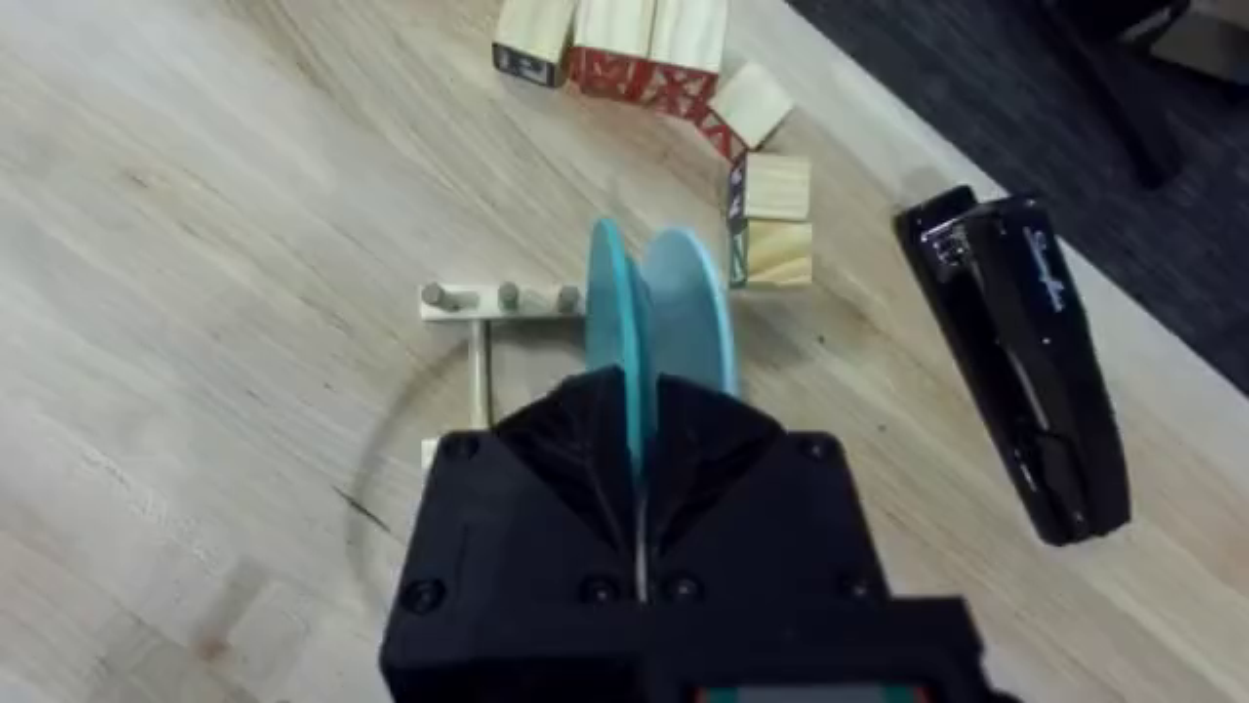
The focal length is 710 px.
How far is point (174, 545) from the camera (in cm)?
30.8
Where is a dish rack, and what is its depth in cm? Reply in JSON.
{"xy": [506, 303], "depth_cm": 30.0}
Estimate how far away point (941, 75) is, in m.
1.306
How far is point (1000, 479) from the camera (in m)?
0.361
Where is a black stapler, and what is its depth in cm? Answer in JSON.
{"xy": [1025, 362], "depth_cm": 32.4}
